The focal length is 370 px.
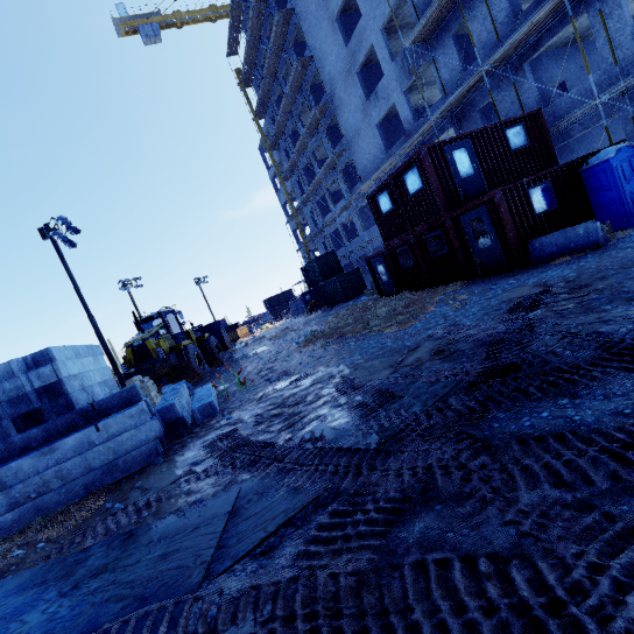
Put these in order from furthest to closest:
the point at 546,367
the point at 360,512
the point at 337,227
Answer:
the point at 337,227
the point at 546,367
the point at 360,512

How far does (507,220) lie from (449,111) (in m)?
13.1

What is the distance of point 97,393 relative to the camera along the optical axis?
9.94 metres

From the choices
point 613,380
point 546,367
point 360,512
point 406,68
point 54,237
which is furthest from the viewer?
point 406,68

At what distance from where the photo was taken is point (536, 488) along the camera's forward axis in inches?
102

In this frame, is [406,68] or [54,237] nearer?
[54,237]

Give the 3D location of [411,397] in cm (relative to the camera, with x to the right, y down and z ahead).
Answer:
(133, 114, 513)

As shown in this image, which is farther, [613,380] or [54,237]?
[54,237]

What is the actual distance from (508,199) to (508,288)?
362 centimetres

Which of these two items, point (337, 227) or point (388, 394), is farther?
point (337, 227)

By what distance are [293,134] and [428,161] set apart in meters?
34.7

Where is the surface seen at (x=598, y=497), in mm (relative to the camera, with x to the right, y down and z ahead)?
(1824, 1171, 2346)

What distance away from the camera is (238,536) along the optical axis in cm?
347

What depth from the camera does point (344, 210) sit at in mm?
37198

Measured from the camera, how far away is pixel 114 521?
5027 mm

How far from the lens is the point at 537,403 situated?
3812mm

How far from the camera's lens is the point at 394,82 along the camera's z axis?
82.9 feet

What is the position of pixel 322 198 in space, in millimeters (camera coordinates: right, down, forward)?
(666, -13804, 44706)

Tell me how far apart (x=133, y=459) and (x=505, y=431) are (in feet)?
21.9

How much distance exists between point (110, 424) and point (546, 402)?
727 centimetres

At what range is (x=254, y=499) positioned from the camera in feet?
13.4

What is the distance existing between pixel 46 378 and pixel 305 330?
51.5 feet

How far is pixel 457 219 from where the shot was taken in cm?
1360
